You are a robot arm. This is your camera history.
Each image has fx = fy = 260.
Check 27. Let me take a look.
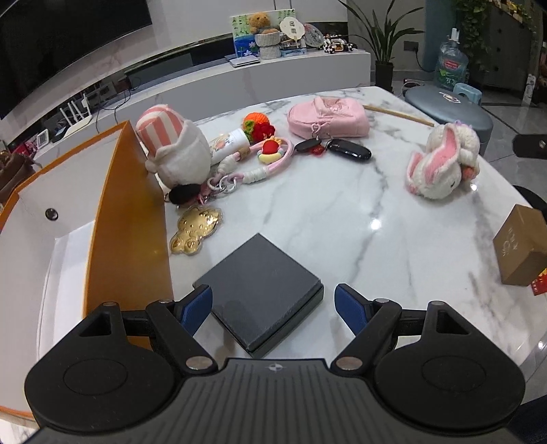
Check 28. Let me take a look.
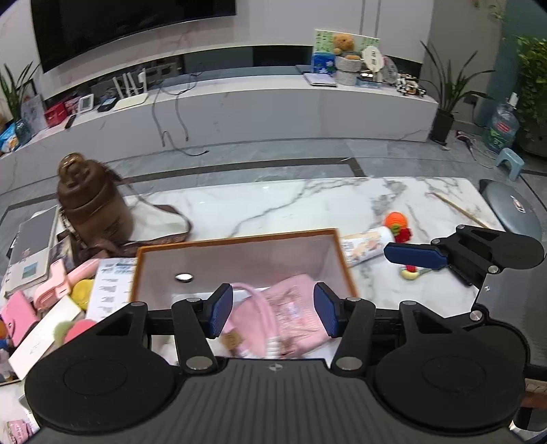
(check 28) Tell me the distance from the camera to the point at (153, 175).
116.1cm
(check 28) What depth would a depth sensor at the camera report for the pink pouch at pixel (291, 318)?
28.1cm
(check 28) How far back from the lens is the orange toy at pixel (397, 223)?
37.5cm
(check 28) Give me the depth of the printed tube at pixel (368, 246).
36.5cm
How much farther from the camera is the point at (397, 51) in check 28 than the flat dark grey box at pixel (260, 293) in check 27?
99.1cm
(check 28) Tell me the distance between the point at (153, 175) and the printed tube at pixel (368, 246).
113.0cm
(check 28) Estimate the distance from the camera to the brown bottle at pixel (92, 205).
30.8cm
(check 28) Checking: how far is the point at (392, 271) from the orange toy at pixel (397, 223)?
7.5cm
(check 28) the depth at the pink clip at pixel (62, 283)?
29.0cm
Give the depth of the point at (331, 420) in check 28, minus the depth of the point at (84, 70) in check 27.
-92.8cm
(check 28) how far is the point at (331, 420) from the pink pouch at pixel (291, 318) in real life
25.0cm
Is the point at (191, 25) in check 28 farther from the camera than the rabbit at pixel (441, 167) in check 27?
Yes
